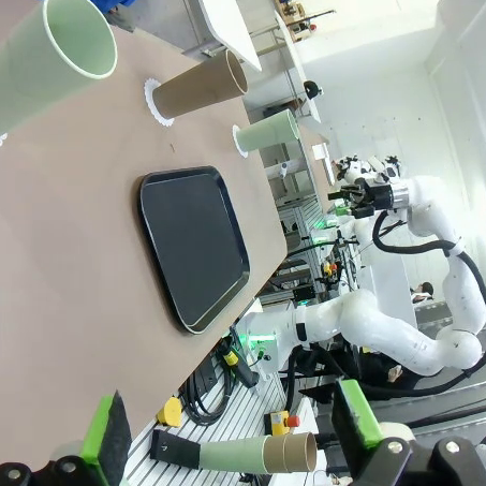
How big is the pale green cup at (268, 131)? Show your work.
Physical size: about 16.7 cm
Edges: (238, 142), (296, 123)
Size in pixels = sqrt((296 - 238)^2 + (142 - 123)^2) = 61 px
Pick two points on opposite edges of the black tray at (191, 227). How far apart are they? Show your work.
Physical size: about 26.2 cm
Edges: (173, 170), (218, 312)
Size in pixels = sqrt((218 - 173)^2 + (312 - 170)^2) = 149 px
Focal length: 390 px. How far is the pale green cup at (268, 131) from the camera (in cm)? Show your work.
Distance from the camera = focal length * physical size / size in pixels = 390 * 16.7 / 61 = 106.8 cm
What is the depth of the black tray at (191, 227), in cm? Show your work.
Distance from the camera = focal length * physical size / size in pixels = 390 * 26.2 / 149 = 68.6 cm
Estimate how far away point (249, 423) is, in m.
1.043
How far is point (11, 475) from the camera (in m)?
0.081
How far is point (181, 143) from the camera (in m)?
0.723
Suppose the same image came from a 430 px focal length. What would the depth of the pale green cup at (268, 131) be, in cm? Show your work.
Distance from the camera = focal length * physical size / size in pixels = 430 * 16.7 / 61 = 117.7 cm
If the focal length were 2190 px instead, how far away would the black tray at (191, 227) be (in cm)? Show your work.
Distance from the camera = focal length * physical size / size in pixels = 2190 * 26.2 / 149 = 385.1 cm
